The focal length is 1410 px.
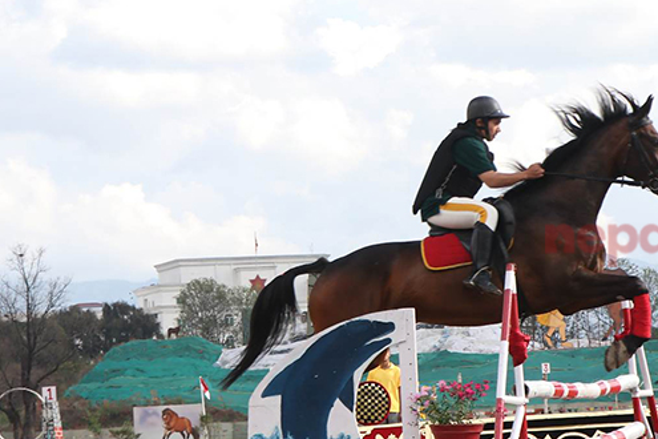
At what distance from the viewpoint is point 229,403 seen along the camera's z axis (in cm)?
4962

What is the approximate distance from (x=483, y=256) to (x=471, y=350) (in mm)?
46504

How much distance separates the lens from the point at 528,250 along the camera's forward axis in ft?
32.2

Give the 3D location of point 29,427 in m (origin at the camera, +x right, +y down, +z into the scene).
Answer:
(-11.07, 7.74, 53.08)

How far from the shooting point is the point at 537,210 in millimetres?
9995

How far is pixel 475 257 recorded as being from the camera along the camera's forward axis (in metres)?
9.71

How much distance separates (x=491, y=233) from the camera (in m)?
9.72

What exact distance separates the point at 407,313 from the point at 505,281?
2.30 ft

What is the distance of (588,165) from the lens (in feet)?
33.3

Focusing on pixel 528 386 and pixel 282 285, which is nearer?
pixel 528 386

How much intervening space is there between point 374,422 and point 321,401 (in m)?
9.30

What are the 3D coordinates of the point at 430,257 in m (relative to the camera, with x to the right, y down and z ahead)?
(0.72, 0.27, 10.05)

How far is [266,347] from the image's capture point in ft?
36.9

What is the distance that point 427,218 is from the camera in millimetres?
10002

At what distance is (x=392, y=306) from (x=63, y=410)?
155 ft

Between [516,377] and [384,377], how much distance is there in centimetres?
1055

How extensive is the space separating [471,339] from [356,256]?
45617mm

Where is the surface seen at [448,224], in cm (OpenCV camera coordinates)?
(84, 3, 988)

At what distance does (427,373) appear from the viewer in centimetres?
4367
